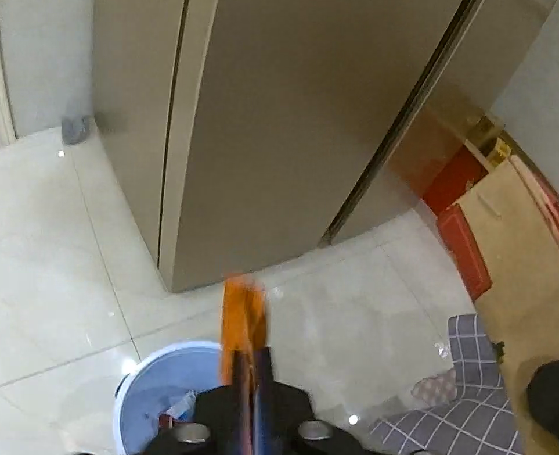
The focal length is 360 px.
(1) Q: distance between the blue bin @ (x=156, y=394) and the spot @ (x=301, y=57) (cm)? Digits only.
Solution: 55.6
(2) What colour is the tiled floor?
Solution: The tiled floor is white.
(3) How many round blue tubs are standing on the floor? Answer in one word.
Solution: One
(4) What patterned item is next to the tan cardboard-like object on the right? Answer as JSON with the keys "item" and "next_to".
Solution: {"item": "dark checked fabric", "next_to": "tan cardboard-like object"}
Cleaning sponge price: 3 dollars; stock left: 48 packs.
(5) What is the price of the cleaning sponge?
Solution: It costs 3 dollars.
(6) Which one is more in the foreground, pixel (x=408, y=132) or the spot @ (x=301, y=57)?
Solution: spot @ (x=301, y=57)
(7) I'd like to know how much farther pixel (x=436, y=142) is than the blue bin @ (x=156, y=394) from where the camera is. (Unit: cm) Digits only.
Solution: 32.8
